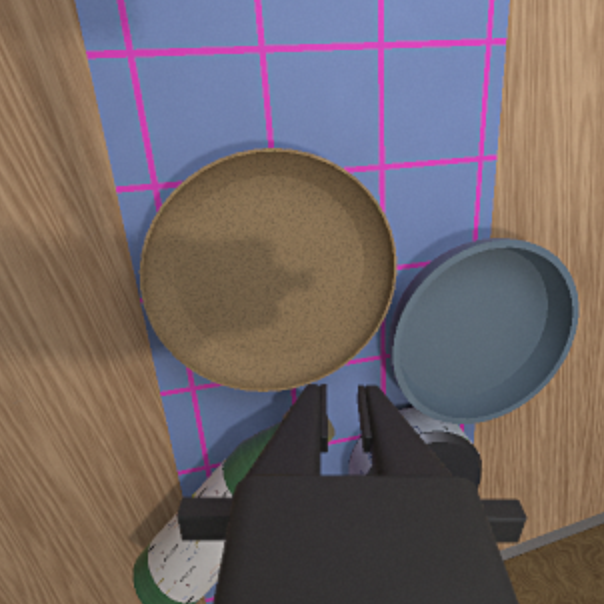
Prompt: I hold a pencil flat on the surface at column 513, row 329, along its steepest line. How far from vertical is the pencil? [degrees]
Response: Roughly 90°.

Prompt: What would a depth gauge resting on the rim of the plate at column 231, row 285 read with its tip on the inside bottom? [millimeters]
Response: Roughly 15 millimetres.

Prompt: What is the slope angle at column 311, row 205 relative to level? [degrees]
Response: Roughly 0°.

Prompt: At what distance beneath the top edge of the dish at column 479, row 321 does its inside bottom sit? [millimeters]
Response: Roughly 17 millimetres.

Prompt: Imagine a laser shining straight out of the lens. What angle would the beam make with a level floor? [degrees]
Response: Roughly 65°.

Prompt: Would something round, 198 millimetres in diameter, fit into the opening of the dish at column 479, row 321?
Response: No.

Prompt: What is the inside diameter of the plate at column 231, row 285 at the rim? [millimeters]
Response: Roughly 131 millimetres.

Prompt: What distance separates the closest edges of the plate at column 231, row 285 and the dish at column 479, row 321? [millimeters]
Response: Roughly 8 millimetres.

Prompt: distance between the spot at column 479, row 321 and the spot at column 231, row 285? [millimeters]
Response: Roughly 159 millimetres.

